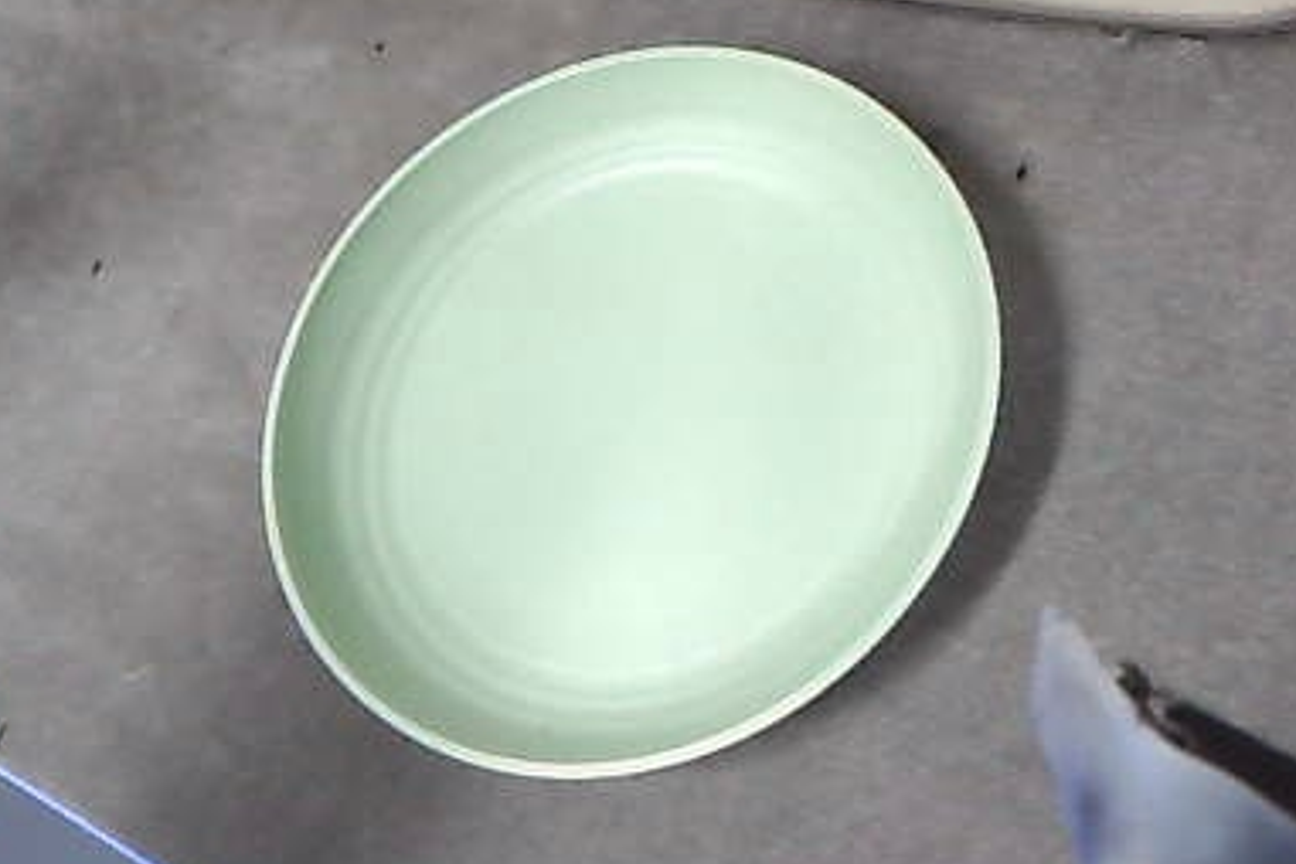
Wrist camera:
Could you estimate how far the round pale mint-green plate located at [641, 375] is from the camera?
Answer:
approx. 15.9 in
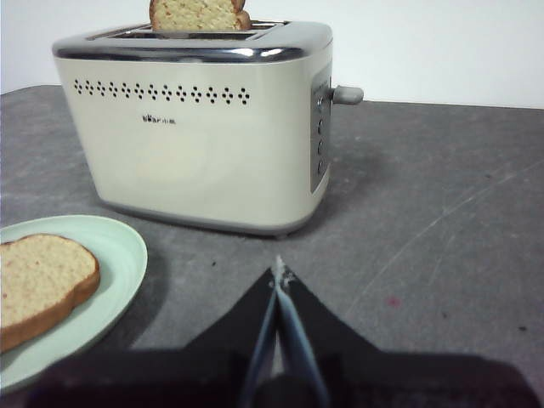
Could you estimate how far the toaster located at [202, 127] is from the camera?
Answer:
approx. 12.5 in
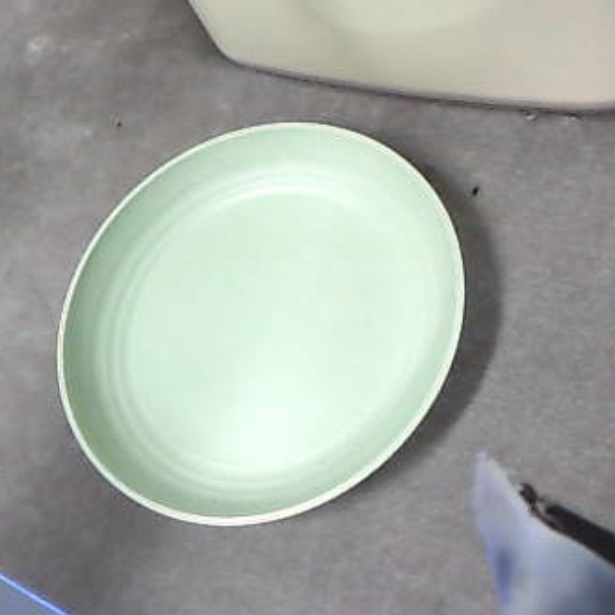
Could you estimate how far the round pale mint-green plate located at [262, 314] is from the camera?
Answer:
approx. 15.7 in
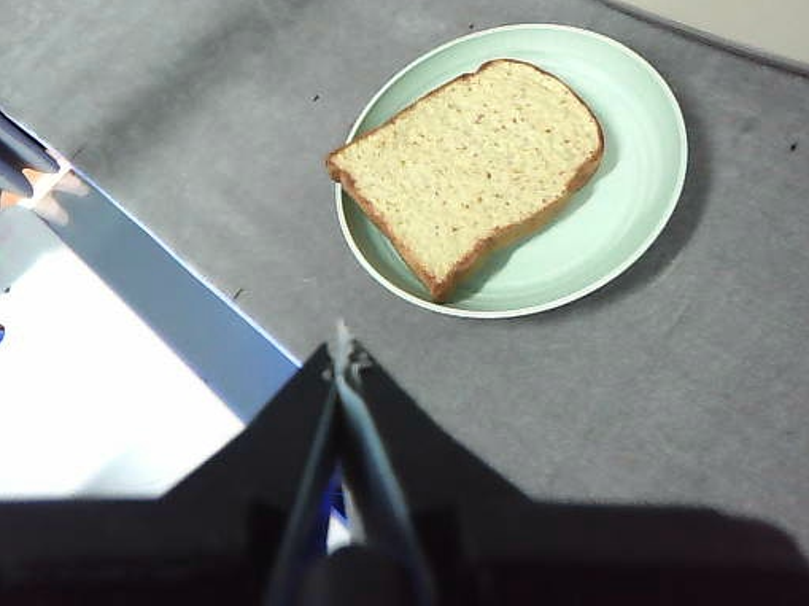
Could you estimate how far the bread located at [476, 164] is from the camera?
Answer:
approx. 16.1 in
